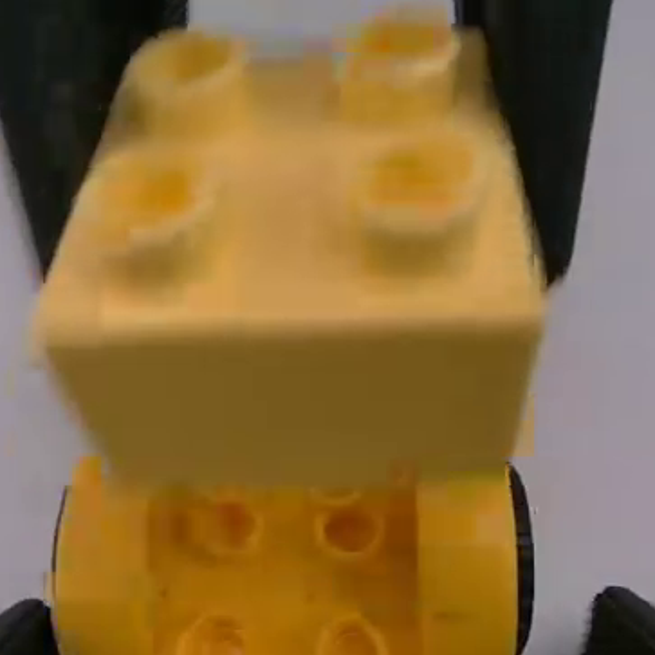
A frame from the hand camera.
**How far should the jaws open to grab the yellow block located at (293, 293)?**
about 1.3in

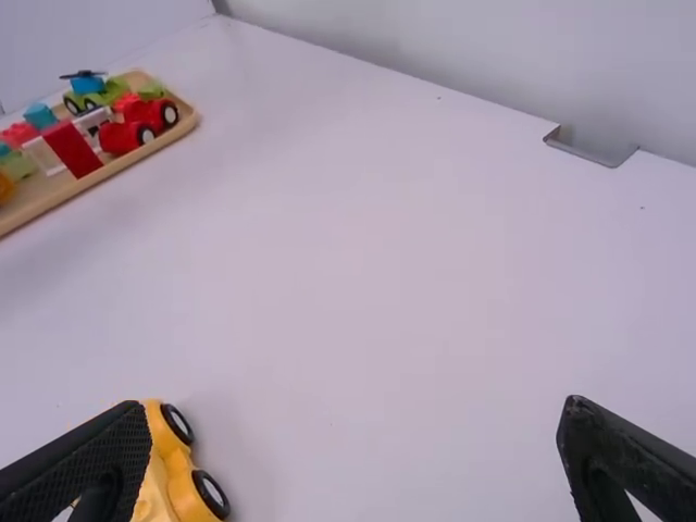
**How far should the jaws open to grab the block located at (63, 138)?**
about 1.2in

